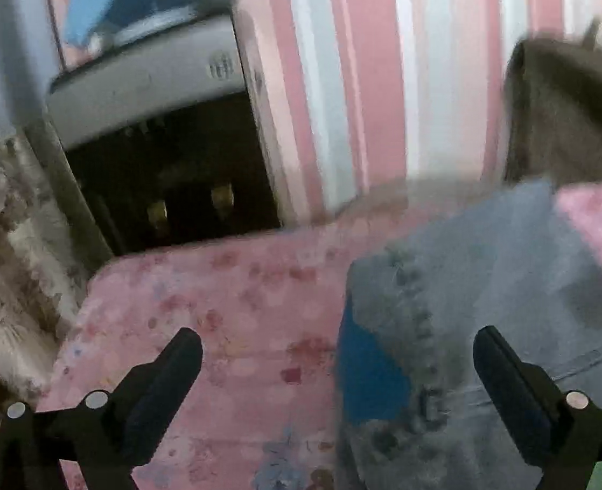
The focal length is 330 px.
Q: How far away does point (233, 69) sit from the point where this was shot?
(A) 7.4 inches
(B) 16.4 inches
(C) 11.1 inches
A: (B) 16.4 inches
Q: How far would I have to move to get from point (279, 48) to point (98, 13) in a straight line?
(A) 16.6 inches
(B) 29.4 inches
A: (A) 16.6 inches
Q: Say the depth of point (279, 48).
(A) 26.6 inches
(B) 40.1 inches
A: (A) 26.6 inches
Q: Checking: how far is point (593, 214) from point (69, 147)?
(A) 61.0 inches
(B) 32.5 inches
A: (B) 32.5 inches
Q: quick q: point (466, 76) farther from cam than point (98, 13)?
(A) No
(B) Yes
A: (B) Yes
